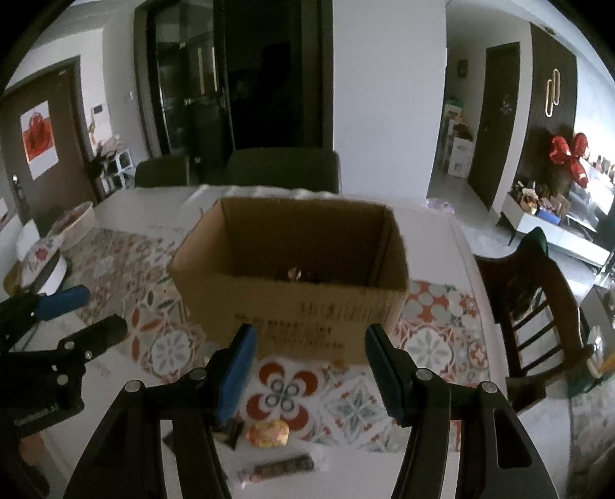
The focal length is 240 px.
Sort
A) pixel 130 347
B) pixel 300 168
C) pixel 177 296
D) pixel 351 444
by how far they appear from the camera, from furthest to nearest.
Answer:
1. pixel 300 168
2. pixel 177 296
3. pixel 130 347
4. pixel 351 444

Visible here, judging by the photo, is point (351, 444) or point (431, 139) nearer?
point (351, 444)

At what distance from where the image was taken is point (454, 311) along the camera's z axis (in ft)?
1.099

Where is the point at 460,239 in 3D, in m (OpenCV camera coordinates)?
(0.351, -0.060, 0.478)

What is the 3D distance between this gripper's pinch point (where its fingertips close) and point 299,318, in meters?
0.090

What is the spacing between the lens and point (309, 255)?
350 millimetres

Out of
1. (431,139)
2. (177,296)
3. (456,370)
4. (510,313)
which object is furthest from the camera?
(431,139)

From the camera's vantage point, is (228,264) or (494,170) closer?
(228,264)

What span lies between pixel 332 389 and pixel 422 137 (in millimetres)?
1311

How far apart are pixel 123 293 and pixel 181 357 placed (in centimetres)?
23.2

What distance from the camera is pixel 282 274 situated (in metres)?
0.384

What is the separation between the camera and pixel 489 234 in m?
1.782

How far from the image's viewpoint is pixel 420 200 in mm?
1330

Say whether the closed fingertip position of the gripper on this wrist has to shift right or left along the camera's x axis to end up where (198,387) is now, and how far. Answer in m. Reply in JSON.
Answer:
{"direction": "left", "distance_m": 0.040}

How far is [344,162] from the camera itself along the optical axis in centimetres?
128.8

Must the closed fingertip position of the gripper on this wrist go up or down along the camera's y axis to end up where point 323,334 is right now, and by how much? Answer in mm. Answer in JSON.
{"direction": "down", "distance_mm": 35}

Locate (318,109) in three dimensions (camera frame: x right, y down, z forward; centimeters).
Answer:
(4.5, -91.5, 118.3)

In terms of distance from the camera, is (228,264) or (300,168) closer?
(228,264)

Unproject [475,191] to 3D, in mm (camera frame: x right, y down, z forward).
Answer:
(2161, -964, 2461)

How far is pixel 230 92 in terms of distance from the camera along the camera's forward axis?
3.982 ft

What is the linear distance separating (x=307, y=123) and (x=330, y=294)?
1.413 meters

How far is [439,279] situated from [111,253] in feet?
2.559

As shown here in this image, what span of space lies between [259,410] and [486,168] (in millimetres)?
3225

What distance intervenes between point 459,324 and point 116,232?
35.26 inches

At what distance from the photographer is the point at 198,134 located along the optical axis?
4.801 ft

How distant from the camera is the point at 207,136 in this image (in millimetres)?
1461

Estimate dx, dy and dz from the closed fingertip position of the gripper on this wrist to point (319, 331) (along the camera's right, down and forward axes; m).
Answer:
(0.007, 0.030, 0.100)
